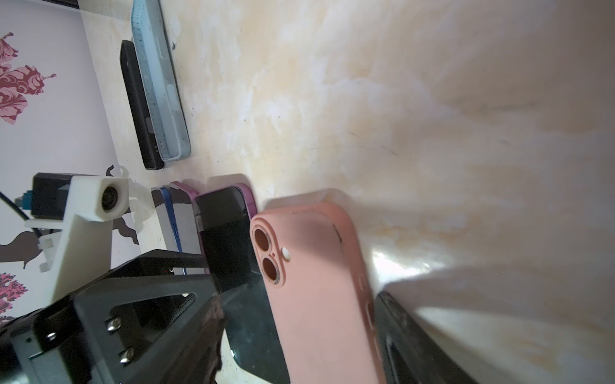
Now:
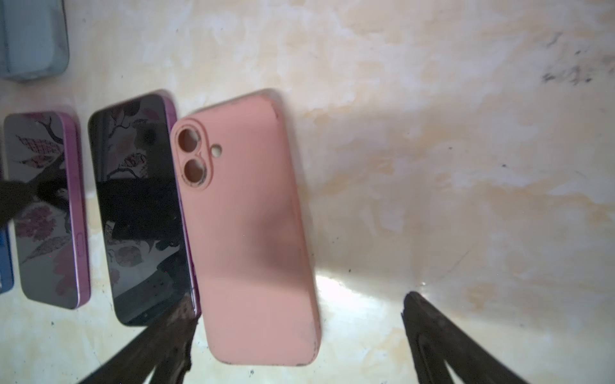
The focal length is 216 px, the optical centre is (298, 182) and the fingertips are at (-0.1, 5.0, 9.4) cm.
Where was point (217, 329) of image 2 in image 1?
out of view
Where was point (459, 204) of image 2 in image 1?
out of view
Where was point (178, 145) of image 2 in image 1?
[255, 241]
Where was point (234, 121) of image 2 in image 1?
[296, 231]
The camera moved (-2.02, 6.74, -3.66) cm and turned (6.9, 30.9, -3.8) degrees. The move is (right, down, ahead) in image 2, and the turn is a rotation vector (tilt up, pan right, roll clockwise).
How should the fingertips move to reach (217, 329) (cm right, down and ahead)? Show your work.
Same point in image 1: out of view, so can't triangulate
Estimated depth ≈ 14.0 cm
Right of the camera ≈ -5.3 cm
Down from the camera ≈ 8.9 cm
From the fingertips = (right, down, depth) − fingertips = (-5.3, 8.9, 14.0) − (-0.1, 5.0, 9.4) = (-5.2, 3.9, 4.6) cm
Would closing now pinch that exact spot? no
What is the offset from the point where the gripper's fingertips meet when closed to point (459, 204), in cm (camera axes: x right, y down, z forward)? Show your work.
Same point in image 1: out of view, so can't triangulate
Estimated depth ≈ 10.9 cm
Right of the camera = (x − centre x) × depth / focal length = (459 − 298) × 10.9 / 216 = 8.1 cm
Down from the camera = (y − centre y) × depth / focal length = (204 − 182) × 10.9 / 216 = 1.1 cm
From the fingertips = (right, down, depth) − fingertips = (8.1, 1.1, 10.9) − (-0.1, 5.0, 9.4) = (8.2, -3.9, 1.5) cm
Would closing now pinch that exact spot? no
